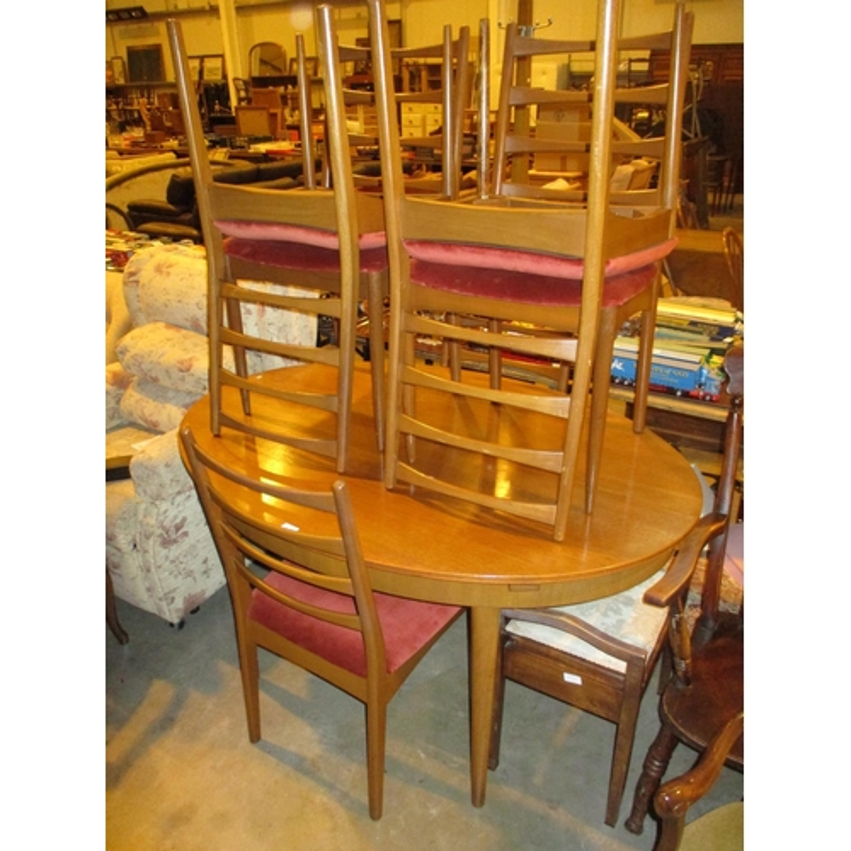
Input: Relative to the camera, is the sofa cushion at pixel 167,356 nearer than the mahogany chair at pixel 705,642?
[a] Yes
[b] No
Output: [b] No
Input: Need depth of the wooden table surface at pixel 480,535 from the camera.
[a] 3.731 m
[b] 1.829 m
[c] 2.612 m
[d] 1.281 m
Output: [b] 1.829 m
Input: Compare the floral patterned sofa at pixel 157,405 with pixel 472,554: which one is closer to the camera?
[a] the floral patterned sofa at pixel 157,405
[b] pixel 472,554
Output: [b] pixel 472,554
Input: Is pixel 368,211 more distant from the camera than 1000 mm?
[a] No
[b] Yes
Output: [b] Yes
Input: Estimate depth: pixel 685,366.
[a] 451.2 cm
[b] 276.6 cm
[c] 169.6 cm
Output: [b] 276.6 cm
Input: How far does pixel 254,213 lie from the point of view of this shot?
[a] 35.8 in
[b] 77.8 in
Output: [b] 77.8 in
